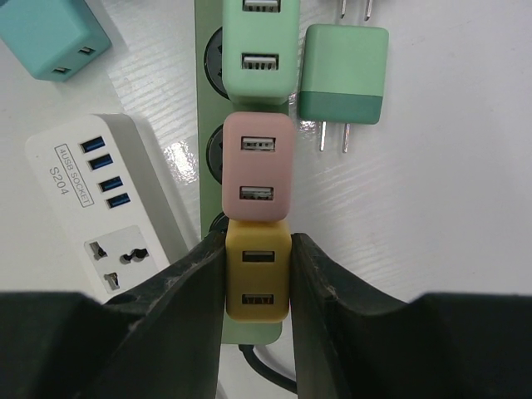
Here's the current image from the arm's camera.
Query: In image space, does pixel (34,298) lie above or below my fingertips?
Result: Pixel (34,298) appears below the fingertips in the image.
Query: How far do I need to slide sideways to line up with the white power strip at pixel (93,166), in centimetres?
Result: I need to move sideways to line up with the white power strip at pixel (93,166), and the move is 8.7cm to the left.
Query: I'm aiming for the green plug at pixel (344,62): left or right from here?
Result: In the photo, the green plug at pixel (344,62) is found to the right of the gripper.
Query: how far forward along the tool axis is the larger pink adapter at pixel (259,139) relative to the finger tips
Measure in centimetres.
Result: The remaining forward travel before the fingers are even with the larger pink adapter at pixel (259,139) is 0.9cm.
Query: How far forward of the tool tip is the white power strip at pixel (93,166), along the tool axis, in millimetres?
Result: Projected onto the approach axis, the distance from the fingertips to the white power strip at pixel (93,166) comes to 39mm.
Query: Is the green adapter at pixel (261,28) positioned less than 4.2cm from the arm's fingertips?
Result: no
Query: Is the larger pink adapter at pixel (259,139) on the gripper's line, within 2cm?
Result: no
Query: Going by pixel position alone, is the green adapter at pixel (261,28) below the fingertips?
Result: No.
